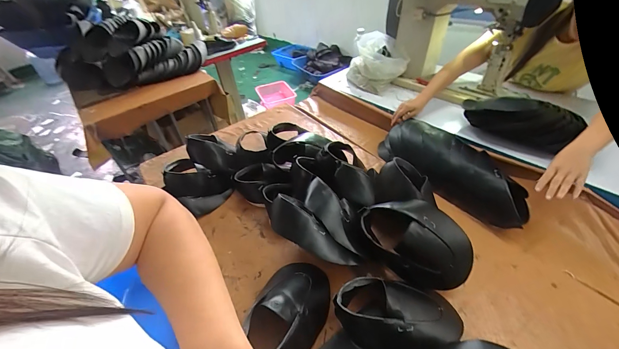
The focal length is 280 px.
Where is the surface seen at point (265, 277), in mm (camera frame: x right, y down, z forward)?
(-108, 251, 688)

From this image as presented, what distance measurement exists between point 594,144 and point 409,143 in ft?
1.44

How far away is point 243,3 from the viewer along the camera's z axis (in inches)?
80.48

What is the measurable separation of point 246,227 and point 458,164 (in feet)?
2.06

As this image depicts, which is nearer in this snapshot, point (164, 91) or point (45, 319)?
point (45, 319)

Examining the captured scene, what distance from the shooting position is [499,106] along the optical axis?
3.041ft

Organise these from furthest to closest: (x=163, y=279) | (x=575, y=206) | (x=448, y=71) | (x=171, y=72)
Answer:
1. (x=171, y=72)
2. (x=448, y=71)
3. (x=575, y=206)
4. (x=163, y=279)

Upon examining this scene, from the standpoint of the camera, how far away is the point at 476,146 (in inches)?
33.44

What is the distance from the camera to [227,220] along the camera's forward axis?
834 mm

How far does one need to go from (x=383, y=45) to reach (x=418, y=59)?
0.532ft

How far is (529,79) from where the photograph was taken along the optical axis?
1092mm

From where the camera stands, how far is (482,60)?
1074 millimetres

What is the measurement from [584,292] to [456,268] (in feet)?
0.96

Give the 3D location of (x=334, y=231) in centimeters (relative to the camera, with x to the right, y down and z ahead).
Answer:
(5.7, 12.9, 63.8)

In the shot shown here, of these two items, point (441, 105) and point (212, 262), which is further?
point (441, 105)

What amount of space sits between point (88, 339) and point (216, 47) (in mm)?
1936

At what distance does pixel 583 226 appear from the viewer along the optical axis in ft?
2.37

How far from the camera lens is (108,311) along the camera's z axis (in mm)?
215

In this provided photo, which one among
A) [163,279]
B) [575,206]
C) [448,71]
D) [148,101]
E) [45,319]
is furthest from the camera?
[148,101]

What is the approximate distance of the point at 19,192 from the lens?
0.20m

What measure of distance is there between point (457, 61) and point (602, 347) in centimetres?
91.7

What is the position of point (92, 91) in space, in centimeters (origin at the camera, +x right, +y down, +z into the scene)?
(-117.2, -44.6, 152.7)

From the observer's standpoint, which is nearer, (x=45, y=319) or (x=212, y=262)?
(x=45, y=319)
